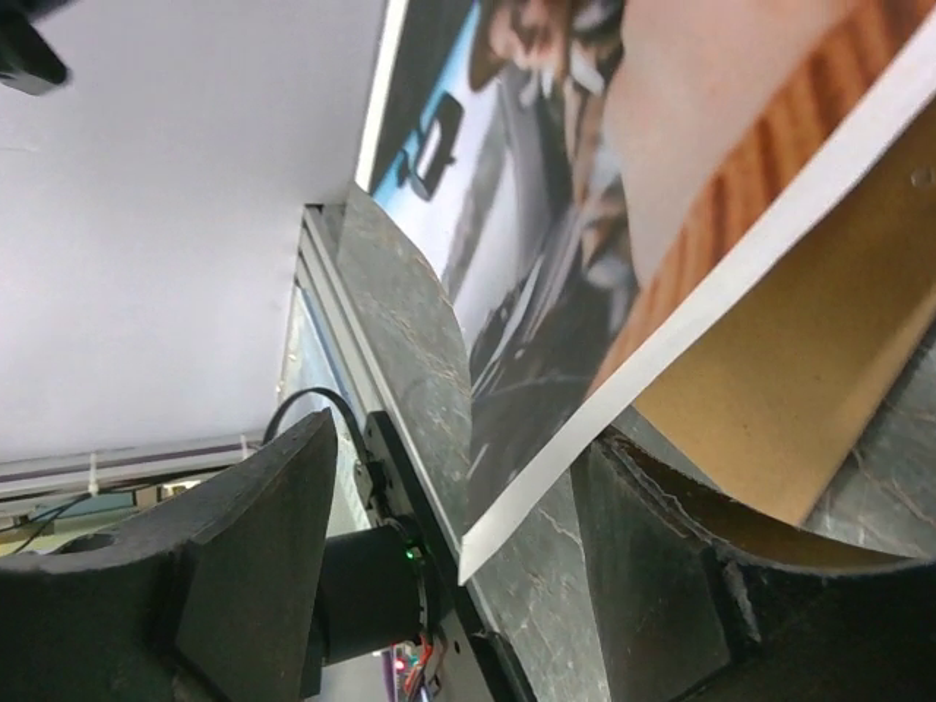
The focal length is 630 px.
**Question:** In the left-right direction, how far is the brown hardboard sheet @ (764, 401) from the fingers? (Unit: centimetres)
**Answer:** 7.8 right

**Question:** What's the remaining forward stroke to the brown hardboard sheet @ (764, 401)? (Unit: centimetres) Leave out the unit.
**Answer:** 0.9

